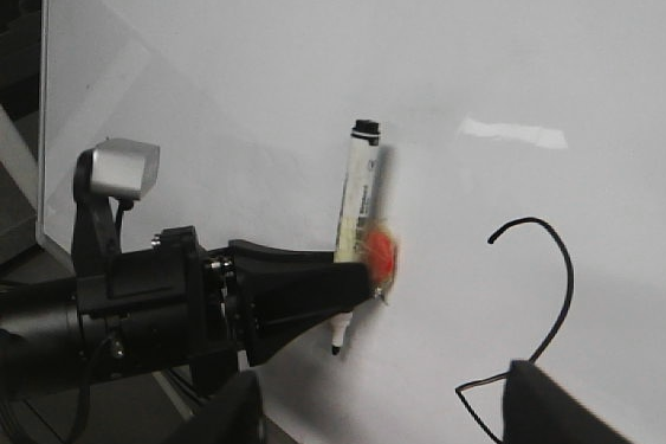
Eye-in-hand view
In the gripper's frame, the whiteboard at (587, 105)'s up/down displacement from the approach line is 43 mm up.
The whiteboard lies to the gripper's right.
To be level with the whiteboard, the gripper must still advance 145 mm.
